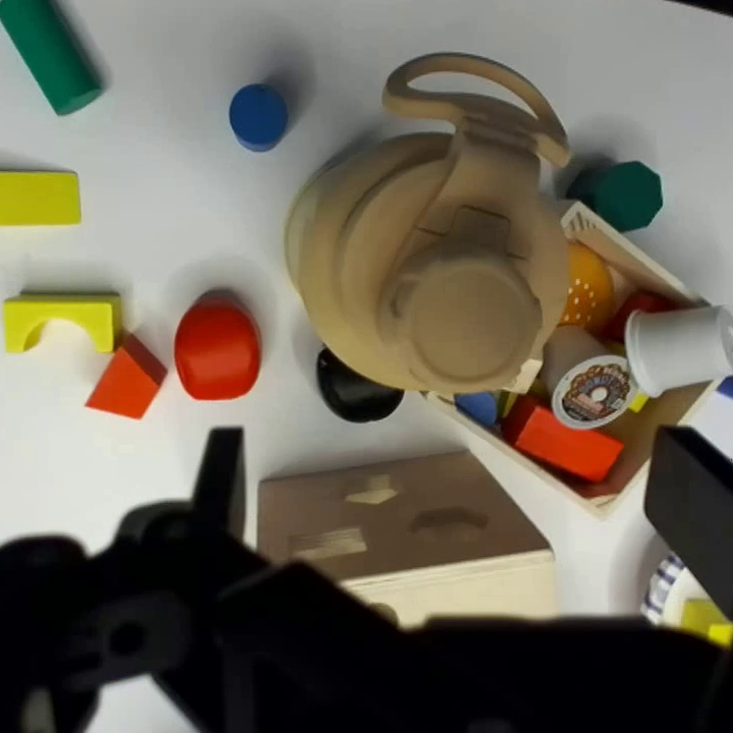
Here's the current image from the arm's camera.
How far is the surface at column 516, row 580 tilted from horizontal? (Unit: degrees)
2
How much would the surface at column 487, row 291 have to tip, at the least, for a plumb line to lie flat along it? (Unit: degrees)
85
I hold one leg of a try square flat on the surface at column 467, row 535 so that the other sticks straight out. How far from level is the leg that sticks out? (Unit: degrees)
1
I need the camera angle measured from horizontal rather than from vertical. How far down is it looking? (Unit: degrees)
75
